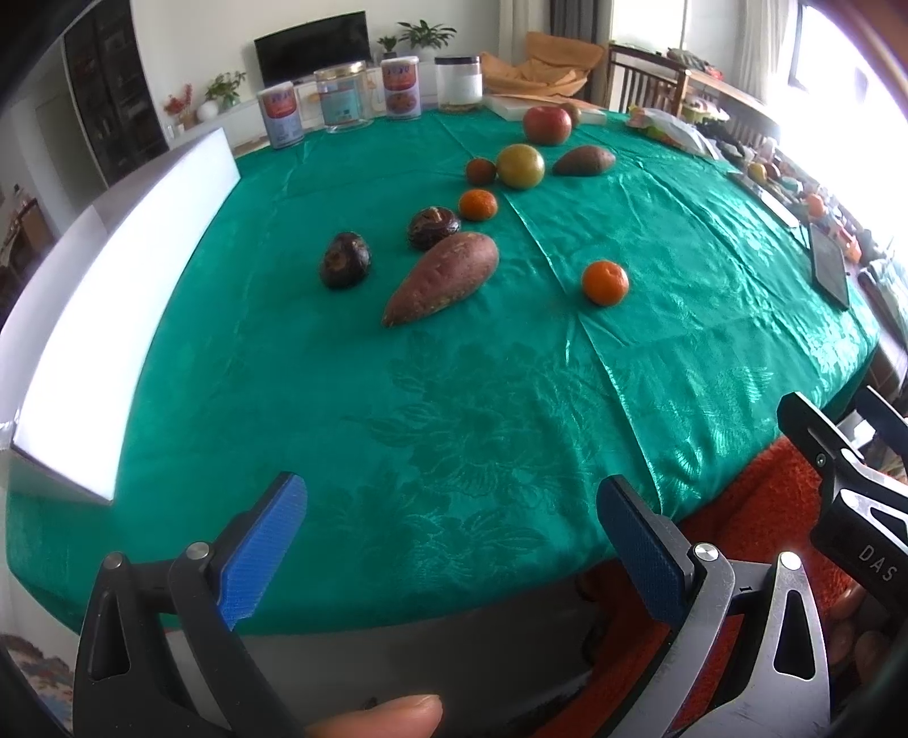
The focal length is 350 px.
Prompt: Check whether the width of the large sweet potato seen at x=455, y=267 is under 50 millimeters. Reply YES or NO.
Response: YES

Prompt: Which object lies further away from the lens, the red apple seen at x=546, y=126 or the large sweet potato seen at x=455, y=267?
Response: Out of the red apple seen at x=546, y=126 and the large sweet potato seen at x=455, y=267, the one further from the camera is the red apple.

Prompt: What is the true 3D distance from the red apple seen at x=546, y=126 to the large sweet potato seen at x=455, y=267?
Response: In the real scene, the red apple seen at x=546, y=126 and the large sweet potato seen at x=455, y=267 are separated by 340 millimeters, point to point.

